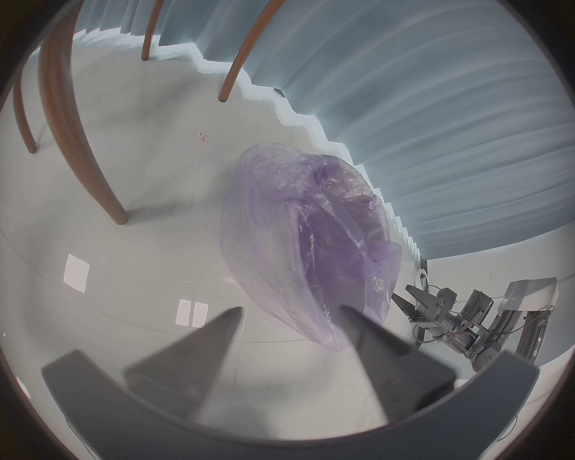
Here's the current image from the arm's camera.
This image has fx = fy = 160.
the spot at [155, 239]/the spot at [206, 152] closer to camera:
The spot at [155, 239].
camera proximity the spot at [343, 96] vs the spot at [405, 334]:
The spot at [343, 96].
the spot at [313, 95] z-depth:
43.4 centimetres.
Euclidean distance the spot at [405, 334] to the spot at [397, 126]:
158.9 centimetres.
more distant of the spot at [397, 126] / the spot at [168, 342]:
The spot at [397, 126].
